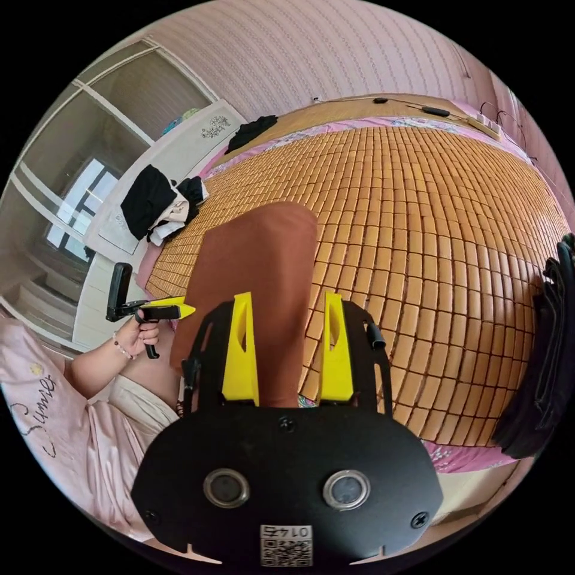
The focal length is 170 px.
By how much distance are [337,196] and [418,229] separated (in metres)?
0.176

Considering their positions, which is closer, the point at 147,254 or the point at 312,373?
the point at 312,373

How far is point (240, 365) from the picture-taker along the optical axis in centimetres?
6.9

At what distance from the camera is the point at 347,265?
23.8 centimetres

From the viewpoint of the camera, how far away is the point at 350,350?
2.97 inches

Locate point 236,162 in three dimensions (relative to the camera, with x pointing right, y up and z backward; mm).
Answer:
(-299, 767, -774)

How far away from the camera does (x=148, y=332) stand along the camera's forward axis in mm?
263

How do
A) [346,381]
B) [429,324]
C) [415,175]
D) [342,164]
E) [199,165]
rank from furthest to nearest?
[199,165], [342,164], [415,175], [429,324], [346,381]

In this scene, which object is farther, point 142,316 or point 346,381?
point 142,316

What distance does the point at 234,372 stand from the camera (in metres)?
0.067

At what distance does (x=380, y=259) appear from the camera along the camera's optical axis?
0.706ft

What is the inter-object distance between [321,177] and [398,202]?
20.9 centimetres

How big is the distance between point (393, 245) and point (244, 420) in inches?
10.39

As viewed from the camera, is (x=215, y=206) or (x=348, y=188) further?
(x=215, y=206)

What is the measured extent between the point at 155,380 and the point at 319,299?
0.473 meters

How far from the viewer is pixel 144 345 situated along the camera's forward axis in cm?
27.0

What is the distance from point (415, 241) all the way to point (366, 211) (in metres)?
0.104

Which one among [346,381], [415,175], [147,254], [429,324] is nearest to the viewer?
[346,381]

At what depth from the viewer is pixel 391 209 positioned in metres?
0.236

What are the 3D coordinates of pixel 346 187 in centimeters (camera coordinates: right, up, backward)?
(12.4, 22.7, -30.3)

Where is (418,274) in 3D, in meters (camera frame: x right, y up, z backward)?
(0.171, 0.026, -0.181)

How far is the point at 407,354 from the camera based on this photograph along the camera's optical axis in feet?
0.512

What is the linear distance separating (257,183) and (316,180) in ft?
0.828
